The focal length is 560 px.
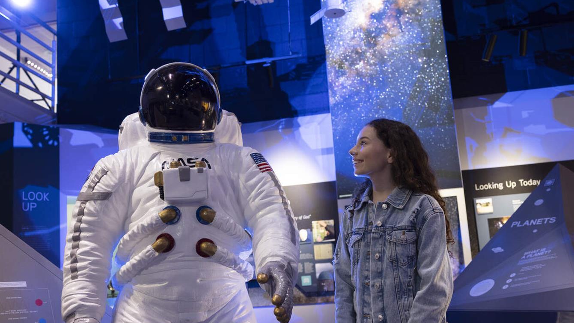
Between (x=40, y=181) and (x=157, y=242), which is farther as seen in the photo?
(x=40, y=181)

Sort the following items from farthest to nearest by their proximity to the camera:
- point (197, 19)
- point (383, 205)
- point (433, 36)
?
1. point (197, 19)
2. point (433, 36)
3. point (383, 205)

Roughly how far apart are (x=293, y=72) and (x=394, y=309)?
17.3ft

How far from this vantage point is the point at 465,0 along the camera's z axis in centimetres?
657

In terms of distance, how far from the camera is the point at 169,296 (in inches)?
67.8

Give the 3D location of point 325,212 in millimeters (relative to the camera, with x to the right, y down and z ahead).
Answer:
(417, 551, 6069)

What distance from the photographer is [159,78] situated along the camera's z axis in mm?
2037

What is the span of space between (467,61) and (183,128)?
202 inches

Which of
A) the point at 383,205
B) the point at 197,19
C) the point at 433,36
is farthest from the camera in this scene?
the point at 197,19

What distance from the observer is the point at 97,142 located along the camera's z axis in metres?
6.00

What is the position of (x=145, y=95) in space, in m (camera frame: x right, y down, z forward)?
(-0.51, -0.24, 2.03)

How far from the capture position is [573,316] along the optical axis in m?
2.10

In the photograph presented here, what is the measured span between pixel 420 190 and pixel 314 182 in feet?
14.8

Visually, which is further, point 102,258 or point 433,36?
point 433,36

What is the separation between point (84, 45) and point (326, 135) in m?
3.35

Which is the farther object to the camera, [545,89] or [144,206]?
[545,89]

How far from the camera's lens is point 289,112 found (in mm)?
6546

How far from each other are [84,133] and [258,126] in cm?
191

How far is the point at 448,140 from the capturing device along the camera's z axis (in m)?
5.14

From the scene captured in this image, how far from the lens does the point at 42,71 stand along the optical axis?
29.1 ft

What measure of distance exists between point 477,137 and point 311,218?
204 cm

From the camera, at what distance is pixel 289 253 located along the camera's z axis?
5.83 feet

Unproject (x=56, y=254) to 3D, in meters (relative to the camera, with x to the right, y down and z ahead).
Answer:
(-2.32, 0.94, 5.60)
